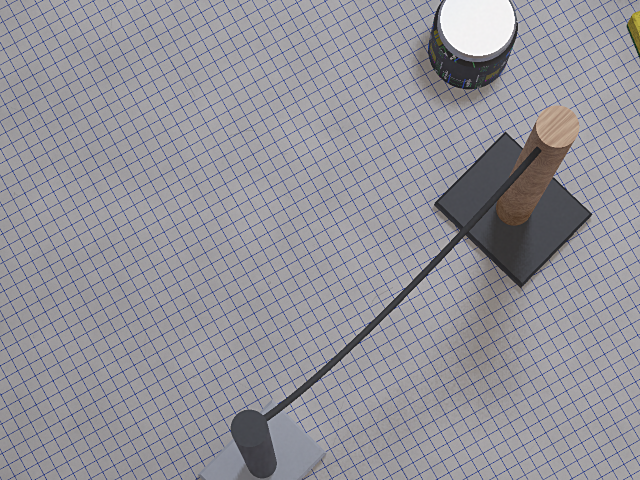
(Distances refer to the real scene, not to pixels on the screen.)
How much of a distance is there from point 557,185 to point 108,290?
1.264ft

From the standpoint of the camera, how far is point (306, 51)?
180.8 centimetres

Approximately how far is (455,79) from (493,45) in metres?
0.077

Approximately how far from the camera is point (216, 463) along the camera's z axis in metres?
1.736

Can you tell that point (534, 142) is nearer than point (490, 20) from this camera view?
Yes

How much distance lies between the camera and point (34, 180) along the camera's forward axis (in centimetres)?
178.8

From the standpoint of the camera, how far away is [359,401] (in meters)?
1.760

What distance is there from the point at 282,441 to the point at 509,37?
377 millimetres

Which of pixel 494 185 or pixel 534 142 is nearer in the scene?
pixel 534 142

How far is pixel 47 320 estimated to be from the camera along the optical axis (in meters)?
1.769

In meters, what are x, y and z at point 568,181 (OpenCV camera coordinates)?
(0.210, -0.049, 1.791)

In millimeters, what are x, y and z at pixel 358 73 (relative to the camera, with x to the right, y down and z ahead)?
(33, -142, 1805)

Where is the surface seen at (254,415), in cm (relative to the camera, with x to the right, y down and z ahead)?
(-4.2, 11.2, 136.0)

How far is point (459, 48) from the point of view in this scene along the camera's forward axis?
5.590 ft

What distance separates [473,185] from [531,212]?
0.065 meters

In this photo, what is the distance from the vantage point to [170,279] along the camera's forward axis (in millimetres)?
1775

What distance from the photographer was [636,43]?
1799mm

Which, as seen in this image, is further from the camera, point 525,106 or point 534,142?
point 525,106

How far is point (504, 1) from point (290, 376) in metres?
0.355

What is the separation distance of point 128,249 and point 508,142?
0.331 metres

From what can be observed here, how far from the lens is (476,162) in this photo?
5.835 feet
